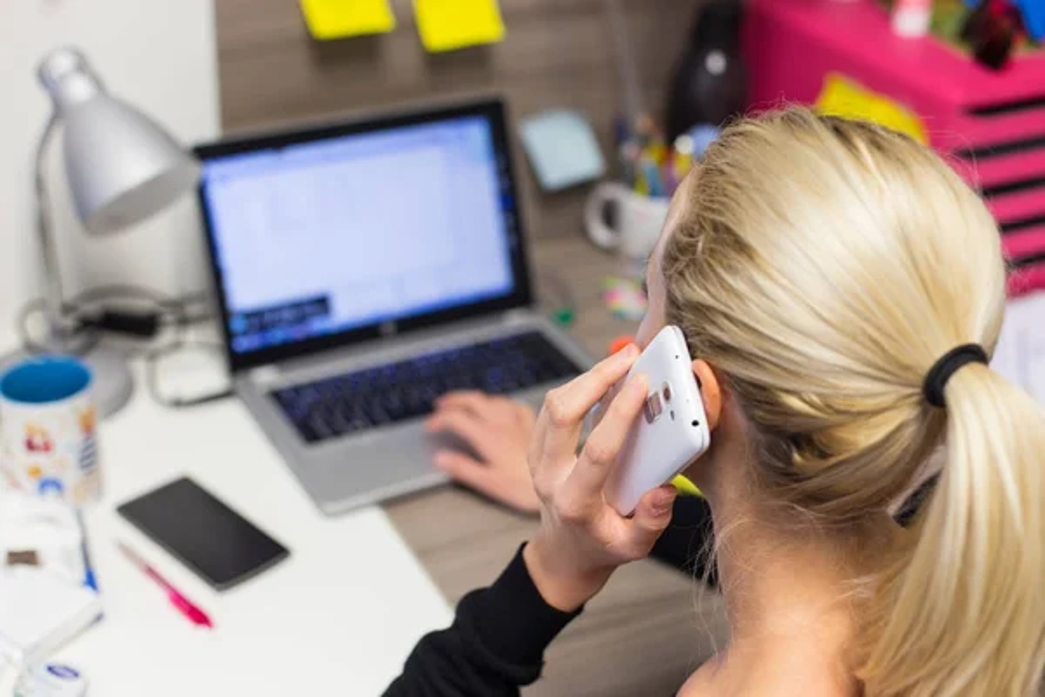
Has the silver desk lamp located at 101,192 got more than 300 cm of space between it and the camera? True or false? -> false
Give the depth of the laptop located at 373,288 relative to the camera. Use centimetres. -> The laptop located at 373,288 sits about 191.9 cm away.
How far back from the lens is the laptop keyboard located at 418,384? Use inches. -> 73.7 in, roughly.
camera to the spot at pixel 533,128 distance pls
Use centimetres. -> About 212.3 cm.
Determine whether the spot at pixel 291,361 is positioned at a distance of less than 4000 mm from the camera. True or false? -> true
